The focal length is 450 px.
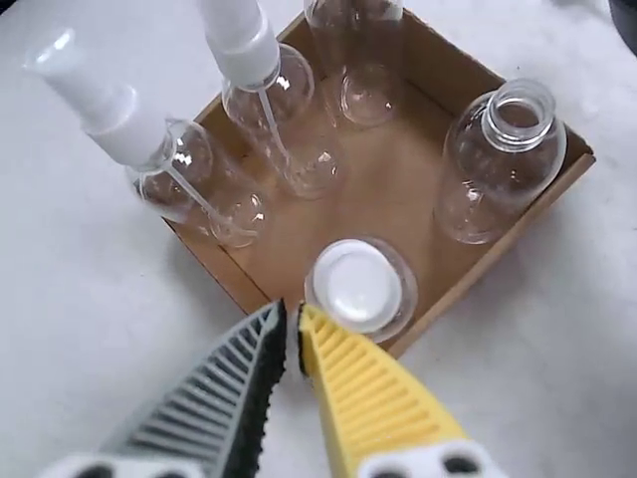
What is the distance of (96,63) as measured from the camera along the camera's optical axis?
0.138 meters

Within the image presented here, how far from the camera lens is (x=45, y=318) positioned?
0.282 m

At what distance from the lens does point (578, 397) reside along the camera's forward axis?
0.693 ft

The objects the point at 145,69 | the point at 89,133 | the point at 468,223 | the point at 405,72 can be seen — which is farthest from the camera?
the point at 145,69

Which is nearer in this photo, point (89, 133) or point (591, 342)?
point (89, 133)

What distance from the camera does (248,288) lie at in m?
0.241

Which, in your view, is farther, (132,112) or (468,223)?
(468,223)

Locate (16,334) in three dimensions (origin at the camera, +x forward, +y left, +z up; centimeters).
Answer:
(28.4, 19.0, -5.9)

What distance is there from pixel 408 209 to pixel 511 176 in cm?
9.5

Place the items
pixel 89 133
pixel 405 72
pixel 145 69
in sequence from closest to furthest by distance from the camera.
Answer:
1. pixel 89 133
2. pixel 405 72
3. pixel 145 69

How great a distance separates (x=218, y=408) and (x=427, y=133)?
0.210 metres

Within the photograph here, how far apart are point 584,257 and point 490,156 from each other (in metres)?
0.110

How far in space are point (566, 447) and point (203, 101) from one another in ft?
0.921

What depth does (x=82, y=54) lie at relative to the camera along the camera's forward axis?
0.134 metres

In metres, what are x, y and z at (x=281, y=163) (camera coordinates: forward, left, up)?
(0.226, 0.019, 0.039)

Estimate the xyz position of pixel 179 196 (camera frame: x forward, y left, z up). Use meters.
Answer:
(0.189, 0.059, 0.019)

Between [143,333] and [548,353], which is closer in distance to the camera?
[548,353]

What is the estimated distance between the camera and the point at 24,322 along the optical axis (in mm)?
284

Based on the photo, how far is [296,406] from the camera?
23.8 cm

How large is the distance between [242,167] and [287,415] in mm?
144

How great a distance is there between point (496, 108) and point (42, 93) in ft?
1.053

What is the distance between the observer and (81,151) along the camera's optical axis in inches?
12.04

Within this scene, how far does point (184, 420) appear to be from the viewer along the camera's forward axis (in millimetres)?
86
